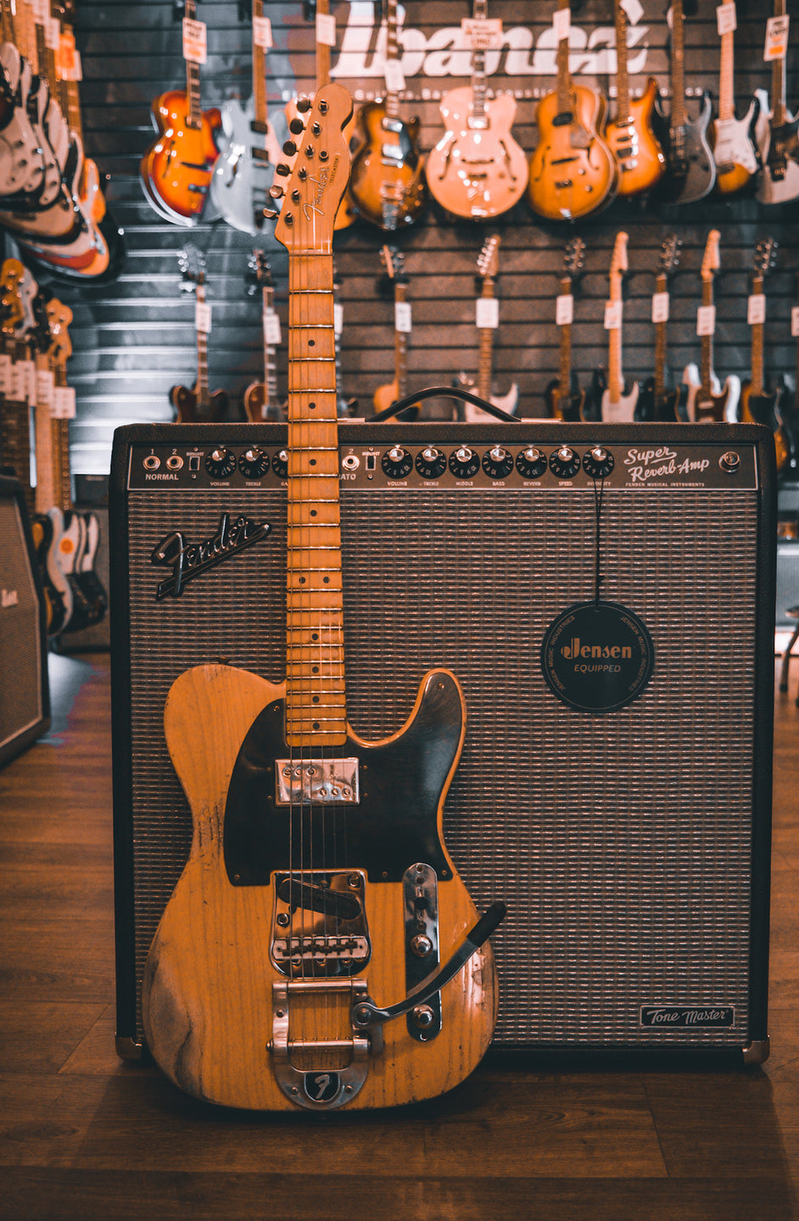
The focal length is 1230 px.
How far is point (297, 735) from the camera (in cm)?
113.9
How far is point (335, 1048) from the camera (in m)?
1.12
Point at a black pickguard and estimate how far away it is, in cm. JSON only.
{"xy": [346, 827], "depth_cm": 114.0}
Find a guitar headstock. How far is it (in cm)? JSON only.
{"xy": [314, 172], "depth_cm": 116.7}
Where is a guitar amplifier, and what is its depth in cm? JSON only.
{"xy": [540, 665], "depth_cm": 119.9}
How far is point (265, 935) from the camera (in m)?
1.13
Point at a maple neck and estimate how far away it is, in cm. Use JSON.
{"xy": [312, 514], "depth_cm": 116.5}
